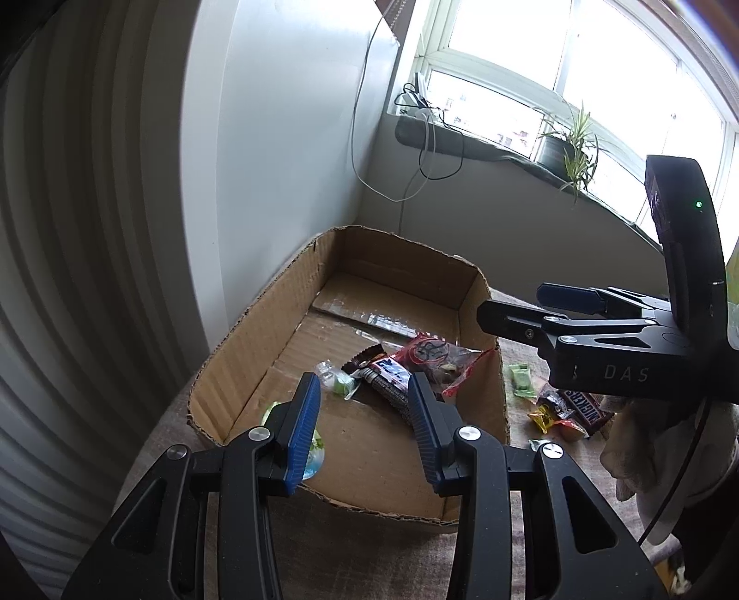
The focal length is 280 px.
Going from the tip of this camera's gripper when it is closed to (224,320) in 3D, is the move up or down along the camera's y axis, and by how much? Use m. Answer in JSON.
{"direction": "up", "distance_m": 0.024}

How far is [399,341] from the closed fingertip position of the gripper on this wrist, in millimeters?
141

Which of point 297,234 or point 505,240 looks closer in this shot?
point 297,234

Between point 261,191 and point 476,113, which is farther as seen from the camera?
point 476,113

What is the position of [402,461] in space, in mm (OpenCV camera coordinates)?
(27, 107, 176)

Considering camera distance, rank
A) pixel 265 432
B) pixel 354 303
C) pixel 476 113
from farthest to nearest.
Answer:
pixel 476 113 → pixel 354 303 → pixel 265 432

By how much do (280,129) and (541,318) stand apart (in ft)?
0.848

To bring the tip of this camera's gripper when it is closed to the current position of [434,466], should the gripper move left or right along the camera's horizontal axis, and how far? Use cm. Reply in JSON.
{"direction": "right", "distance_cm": 2.0}

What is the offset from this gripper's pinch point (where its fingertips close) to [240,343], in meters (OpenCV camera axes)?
(-0.078, -0.012, 0.036)

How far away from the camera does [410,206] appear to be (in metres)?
0.734

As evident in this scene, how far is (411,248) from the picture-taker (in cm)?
30.6

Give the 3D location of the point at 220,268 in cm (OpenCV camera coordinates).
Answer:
(-11.4, -3.1, 20.4)

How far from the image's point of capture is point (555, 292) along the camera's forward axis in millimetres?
177

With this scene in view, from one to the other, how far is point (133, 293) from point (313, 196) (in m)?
0.275

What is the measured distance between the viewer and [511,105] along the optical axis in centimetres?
102.7

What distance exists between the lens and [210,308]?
0.201 m

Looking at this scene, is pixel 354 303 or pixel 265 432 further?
pixel 354 303

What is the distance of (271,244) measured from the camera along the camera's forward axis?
0.304 meters

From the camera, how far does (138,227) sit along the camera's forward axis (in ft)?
0.493

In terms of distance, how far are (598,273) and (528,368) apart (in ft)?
2.364

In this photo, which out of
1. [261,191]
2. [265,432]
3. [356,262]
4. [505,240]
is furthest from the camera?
[505,240]

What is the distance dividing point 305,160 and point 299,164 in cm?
1.5

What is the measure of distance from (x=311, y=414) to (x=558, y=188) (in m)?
0.827

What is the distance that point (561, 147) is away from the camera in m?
0.558

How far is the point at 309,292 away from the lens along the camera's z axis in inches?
10.64

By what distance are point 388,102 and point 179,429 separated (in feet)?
2.546

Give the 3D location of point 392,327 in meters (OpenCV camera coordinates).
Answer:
(0.028, 0.019, 0.278)
